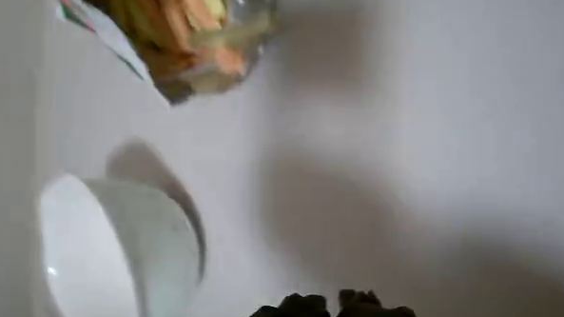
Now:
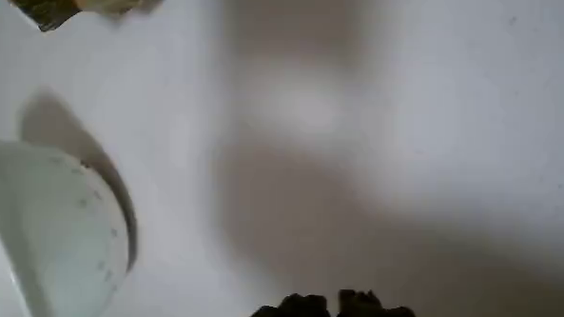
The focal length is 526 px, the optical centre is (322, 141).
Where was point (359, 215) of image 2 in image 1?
[423, 248]
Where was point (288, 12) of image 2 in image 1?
[366, 87]
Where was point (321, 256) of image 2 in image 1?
[391, 283]
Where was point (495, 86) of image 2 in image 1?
[526, 142]
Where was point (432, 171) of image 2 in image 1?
[479, 210]
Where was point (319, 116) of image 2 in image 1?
[391, 170]
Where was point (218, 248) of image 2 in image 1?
[301, 282]
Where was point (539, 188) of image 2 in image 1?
[560, 219]
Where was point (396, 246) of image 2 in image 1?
[451, 271]
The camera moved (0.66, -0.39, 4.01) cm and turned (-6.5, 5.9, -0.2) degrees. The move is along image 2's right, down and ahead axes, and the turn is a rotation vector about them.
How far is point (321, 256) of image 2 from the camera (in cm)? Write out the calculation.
Same point in image 1: (391, 283)
Lens distortion: too large to triangulate
Depth by eye ≈ 16.9 cm
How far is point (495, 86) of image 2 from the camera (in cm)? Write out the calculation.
Same point in image 1: (526, 142)
Lens distortion: too large to triangulate
Depth by eye ≈ 12.1 cm
